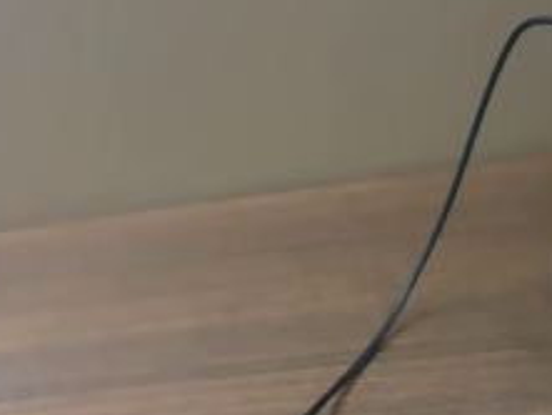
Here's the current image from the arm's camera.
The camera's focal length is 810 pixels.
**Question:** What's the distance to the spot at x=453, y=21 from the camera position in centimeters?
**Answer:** 57.2 cm

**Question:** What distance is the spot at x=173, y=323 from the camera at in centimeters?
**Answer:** 50.1 cm

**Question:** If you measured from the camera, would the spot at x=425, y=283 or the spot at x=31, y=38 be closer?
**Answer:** the spot at x=425, y=283

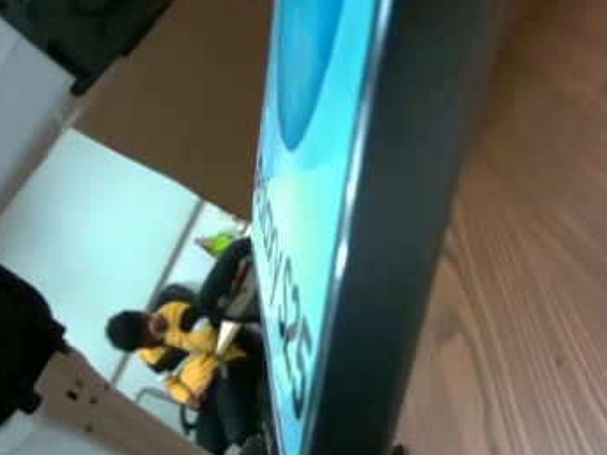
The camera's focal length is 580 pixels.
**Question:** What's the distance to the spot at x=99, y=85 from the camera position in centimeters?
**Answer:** 23.9 cm

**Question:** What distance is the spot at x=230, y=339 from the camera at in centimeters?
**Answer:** 231.2 cm

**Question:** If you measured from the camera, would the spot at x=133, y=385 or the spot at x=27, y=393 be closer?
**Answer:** the spot at x=27, y=393

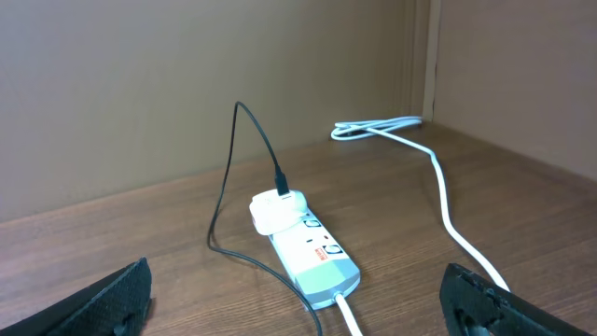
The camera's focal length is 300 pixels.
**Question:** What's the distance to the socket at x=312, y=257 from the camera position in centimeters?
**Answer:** 32.2 cm

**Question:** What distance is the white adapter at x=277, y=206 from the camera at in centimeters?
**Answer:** 36.1 cm

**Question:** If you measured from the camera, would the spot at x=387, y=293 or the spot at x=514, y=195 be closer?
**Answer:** the spot at x=387, y=293

